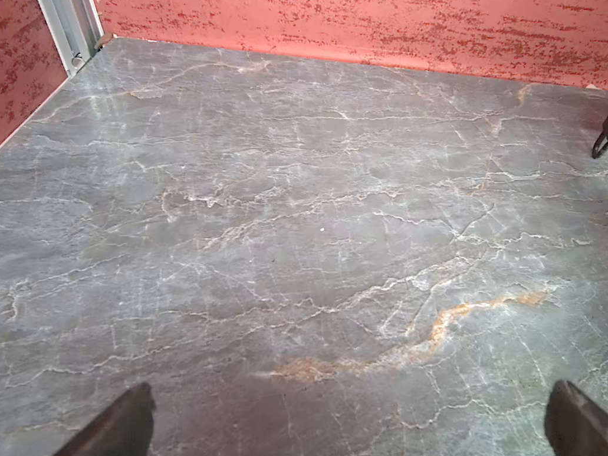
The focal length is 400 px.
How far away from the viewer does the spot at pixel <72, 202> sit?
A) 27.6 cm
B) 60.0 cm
A
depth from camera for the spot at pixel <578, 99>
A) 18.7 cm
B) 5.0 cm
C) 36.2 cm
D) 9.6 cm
C
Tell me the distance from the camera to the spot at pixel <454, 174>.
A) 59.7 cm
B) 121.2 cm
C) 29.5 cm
C
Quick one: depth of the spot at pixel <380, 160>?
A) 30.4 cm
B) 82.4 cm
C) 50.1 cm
A
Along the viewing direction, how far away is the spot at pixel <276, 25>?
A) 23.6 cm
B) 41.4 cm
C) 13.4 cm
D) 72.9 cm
B
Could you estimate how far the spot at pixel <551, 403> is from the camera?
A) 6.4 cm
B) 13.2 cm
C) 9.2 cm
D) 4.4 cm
C
